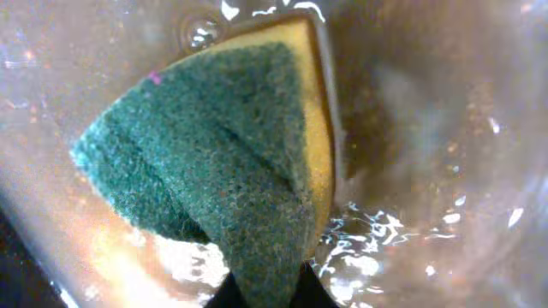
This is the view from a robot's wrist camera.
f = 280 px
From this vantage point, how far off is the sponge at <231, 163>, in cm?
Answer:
7.9
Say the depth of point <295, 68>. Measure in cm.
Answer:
7.5
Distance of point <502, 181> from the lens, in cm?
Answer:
8.5
